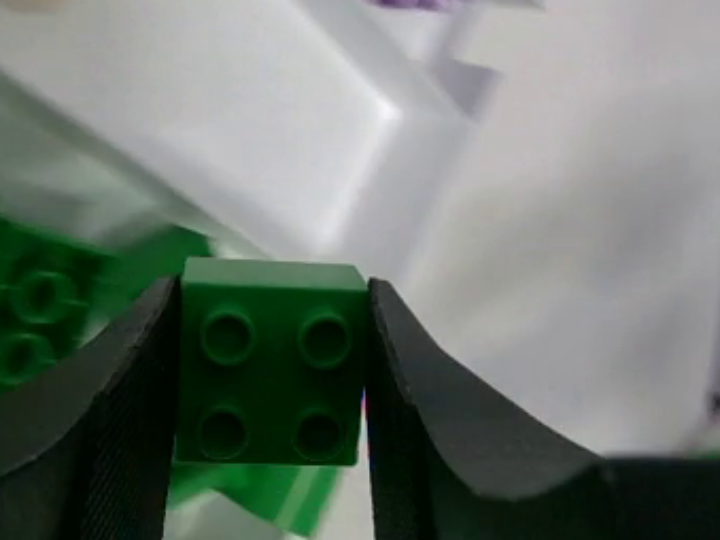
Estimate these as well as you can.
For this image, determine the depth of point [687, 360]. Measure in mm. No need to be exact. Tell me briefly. Looks like 687 mm.
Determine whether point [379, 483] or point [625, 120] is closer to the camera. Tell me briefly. Should be point [379, 483].
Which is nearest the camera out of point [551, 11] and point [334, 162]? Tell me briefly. Going with point [334, 162].
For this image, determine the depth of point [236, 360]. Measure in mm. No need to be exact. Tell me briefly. That's 130 mm.
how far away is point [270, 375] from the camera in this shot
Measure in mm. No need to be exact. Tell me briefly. 134 mm from the camera.
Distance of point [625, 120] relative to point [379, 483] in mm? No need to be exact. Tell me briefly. My estimate is 417 mm.
